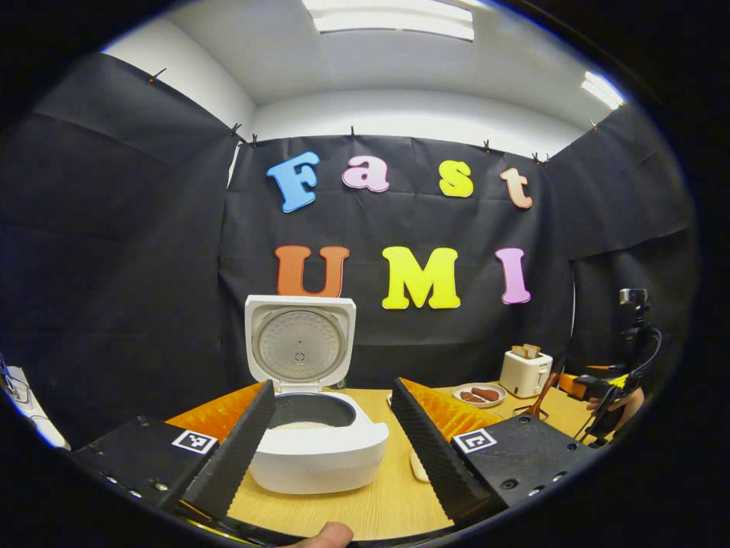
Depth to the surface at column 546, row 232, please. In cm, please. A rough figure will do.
Approximately 91 centimetres
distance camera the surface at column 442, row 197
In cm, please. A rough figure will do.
Approximately 103 centimetres
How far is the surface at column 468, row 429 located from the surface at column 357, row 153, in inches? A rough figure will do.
Approximately 49 inches
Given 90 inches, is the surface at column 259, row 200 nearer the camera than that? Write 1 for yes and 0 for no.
1
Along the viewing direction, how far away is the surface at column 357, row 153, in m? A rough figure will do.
Approximately 1.08 metres
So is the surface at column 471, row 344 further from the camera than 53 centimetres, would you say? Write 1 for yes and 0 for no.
1
